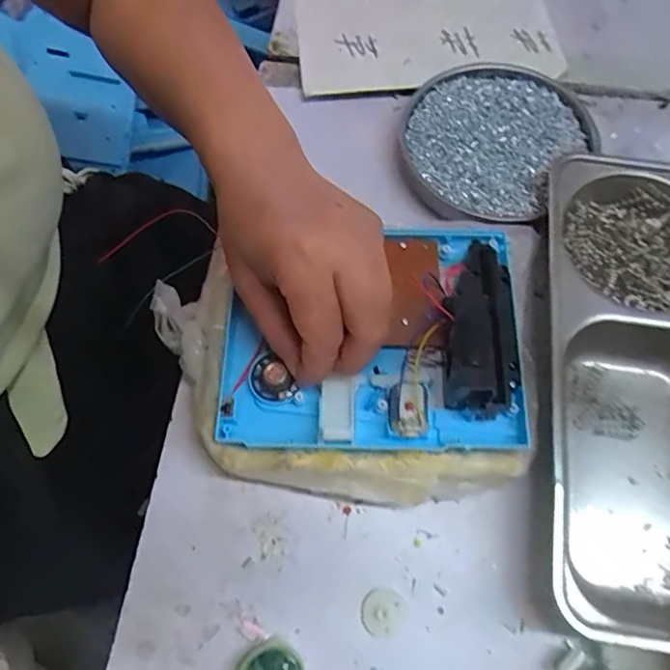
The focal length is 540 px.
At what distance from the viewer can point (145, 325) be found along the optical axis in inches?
15.87

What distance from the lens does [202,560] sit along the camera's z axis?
0.970ft

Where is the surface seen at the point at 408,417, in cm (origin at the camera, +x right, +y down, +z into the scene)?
(3.8, 4.2, 27.7)

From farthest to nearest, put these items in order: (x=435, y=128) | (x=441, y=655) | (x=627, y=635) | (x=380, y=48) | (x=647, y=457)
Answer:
(x=380, y=48) → (x=435, y=128) → (x=647, y=457) → (x=441, y=655) → (x=627, y=635)

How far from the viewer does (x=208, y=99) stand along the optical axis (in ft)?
0.965

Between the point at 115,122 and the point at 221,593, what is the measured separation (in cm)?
63.8

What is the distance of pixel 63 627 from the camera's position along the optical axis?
84.5 cm

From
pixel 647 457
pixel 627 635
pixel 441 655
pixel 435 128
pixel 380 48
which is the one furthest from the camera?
pixel 380 48

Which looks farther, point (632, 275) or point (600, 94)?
point (600, 94)

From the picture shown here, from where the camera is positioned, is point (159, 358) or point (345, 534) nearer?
point (345, 534)

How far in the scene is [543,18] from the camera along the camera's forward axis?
17.77 inches

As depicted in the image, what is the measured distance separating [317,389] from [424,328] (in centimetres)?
6.9

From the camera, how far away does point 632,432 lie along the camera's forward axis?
0.320 meters

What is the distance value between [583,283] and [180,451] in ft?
0.852

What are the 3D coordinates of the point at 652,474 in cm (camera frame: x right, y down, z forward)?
(18.5, 8.1, 31.4)

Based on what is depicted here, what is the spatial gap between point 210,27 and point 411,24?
0.197 meters

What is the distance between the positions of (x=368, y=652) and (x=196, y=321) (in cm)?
20.4

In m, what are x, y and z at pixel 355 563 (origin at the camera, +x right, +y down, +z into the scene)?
(0.011, 0.126, 0.297)

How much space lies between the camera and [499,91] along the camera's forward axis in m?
0.404

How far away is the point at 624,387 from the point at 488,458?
111 millimetres

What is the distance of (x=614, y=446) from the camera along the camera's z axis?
320mm

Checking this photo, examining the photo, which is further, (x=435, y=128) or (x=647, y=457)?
(x=435, y=128)

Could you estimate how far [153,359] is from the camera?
406mm
